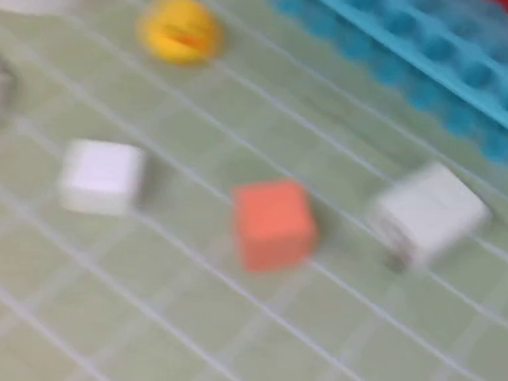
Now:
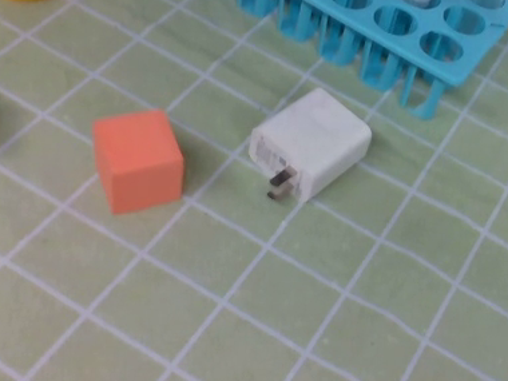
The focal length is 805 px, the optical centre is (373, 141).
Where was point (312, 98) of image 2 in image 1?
[431, 171]
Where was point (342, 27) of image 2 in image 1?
[466, 104]
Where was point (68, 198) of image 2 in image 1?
[209, 255]
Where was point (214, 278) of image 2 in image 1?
[331, 339]
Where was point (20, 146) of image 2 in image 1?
[173, 201]
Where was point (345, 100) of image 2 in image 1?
[463, 173]
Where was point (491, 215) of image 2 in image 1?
out of view
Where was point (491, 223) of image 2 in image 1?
out of view
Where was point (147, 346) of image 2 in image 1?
out of view
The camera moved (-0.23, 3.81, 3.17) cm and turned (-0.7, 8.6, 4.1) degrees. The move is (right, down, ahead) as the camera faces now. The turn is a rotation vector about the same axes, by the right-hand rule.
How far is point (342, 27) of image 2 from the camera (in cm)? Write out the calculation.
In image 1: (466, 104)
Lens distortion: small
Corrected for the turn = (466, 104) rotated by (0.7, -8.6, -4.1) degrees = (342, 92)
Parallax in y = 92 - 27 = 65 px
Pixels from centre = 92 - 141 = -49 px
Depth = (focal length · move down - pixels from centre · move ahead) / parallax = (805 · 3.81 - (-49) · 3.17) / 65 = (3067.05 - (-155.33)) / 65 = 3222.38 / 65 = 49.6 cm
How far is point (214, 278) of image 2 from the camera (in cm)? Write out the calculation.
In image 1: (331, 339)
Lens distortion: small
Corrected for the turn = (331, 339) rotated by (0.7, -8.6, -4.1) degrees = (223, 339)
Parallax in y = 339 - 278 = 61 px
Pixels from centre = 339 - 141 = 198 px
Depth = (focal length · move down - pixels from centre · move ahead) / parallax = (805 · 3.81 - 198 · 3.17) / 61 = (3067.05 - 627.66) / 61 = 2439.39 / 61 = 40.0 cm
